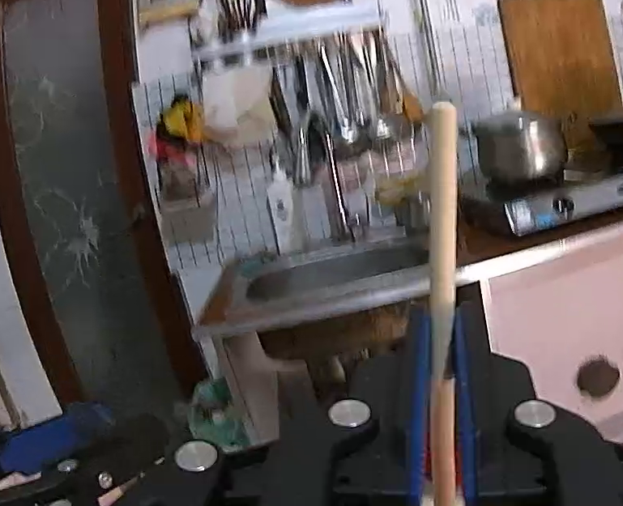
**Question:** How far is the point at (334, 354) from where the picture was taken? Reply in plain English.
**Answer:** I'd say 1.13 m.

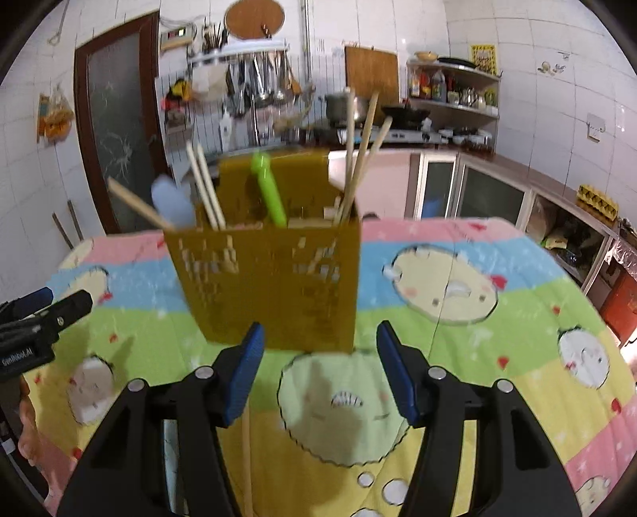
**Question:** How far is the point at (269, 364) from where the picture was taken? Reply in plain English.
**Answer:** I'd say 0.21 m.

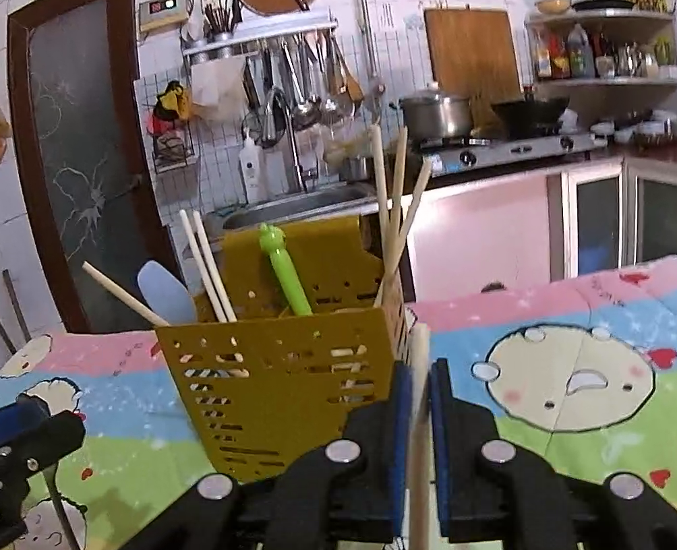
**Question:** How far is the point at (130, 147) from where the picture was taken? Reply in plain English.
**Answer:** I'd say 1.46 m.

